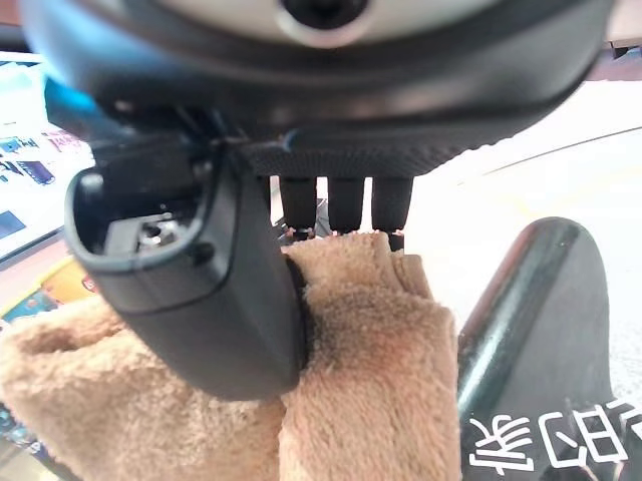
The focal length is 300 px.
Operator: At what distance from the camera does the point at (x=247, y=276) appear?
Robot: Roughly 68 mm.
Operator: At what distance from the camera does the point at (x=548, y=418) appear?
Robot: Roughly 127 mm.
Operator: At what distance from the camera does the point at (x=168, y=306) appear?
Robot: Roughly 63 mm.
Operator: At what distance from the camera does the point at (x=80, y=185) appear?
Robot: Roughly 64 mm.
Operator: At what distance from the camera does the point at (x=322, y=164) appear?
Robot: Roughly 80 mm.
Operator: At what distance from the camera does the point at (x=4, y=358) appear?
Robot: Roughly 81 mm.
